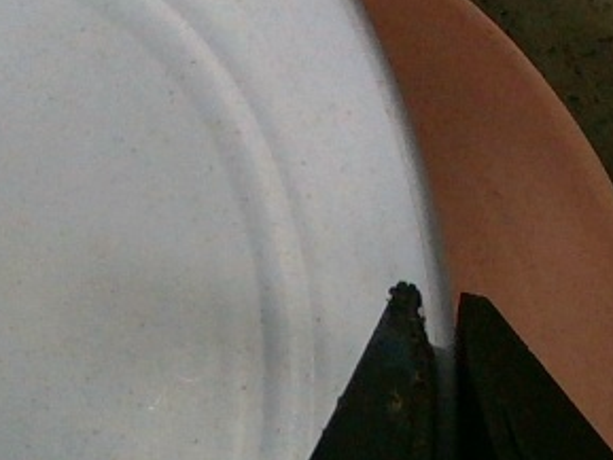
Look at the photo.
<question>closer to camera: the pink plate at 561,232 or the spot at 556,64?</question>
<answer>The pink plate at 561,232.</answer>
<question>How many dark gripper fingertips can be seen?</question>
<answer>There are two dark gripper fingertips.</answer>
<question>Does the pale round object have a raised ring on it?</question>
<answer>Yes, a curved ridge.</answer>
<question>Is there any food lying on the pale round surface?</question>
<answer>No, there is no food on it.</answer>
